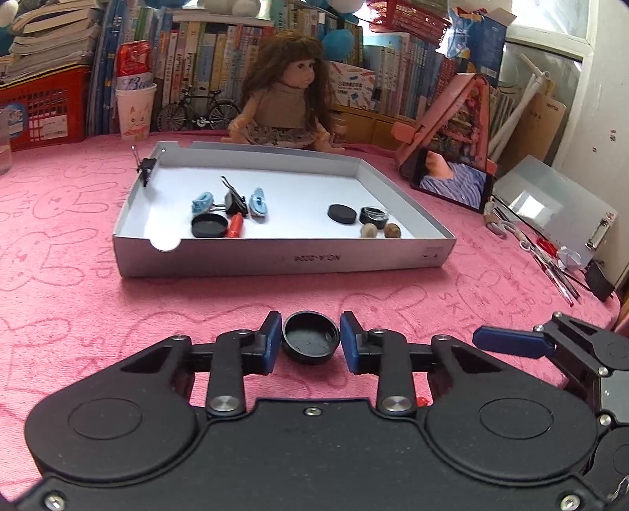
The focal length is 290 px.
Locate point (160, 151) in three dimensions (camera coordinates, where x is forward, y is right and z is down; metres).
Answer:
(0.335, -0.200, -0.127)

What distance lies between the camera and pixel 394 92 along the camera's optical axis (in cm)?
63.0

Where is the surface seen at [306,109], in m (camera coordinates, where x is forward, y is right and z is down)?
(0.503, -0.012, -0.257)

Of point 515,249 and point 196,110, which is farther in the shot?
point 196,110

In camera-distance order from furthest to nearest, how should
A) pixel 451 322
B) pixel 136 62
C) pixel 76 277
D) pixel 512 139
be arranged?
1. pixel 512 139
2. pixel 136 62
3. pixel 451 322
4. pixel 76 277

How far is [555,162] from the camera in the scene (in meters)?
0.583

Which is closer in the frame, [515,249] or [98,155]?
[98,155]

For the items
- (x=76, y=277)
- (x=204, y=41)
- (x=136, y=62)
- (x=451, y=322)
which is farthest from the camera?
(x=204, y=41)

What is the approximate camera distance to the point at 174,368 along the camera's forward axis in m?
0.072

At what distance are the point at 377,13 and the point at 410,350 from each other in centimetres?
81.4

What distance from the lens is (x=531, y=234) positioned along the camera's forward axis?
1.604 feet

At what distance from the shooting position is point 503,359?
0.646 feet

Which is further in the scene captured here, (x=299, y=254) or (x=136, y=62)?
(x=136, y=62)

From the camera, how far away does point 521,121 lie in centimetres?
65.8

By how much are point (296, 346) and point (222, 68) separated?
1.877ft

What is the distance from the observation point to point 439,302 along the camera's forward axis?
24.4 cm

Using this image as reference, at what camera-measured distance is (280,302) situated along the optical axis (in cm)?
20.2

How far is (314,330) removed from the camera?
0.173m

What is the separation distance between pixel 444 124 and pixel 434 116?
0.039 m

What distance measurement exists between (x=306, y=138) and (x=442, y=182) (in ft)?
0.875

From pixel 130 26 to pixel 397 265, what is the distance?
1.977 ft

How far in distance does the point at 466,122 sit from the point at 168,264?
21.62 inches

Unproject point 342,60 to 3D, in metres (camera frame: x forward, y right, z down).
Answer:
(0.560, 0.066, -0.421)
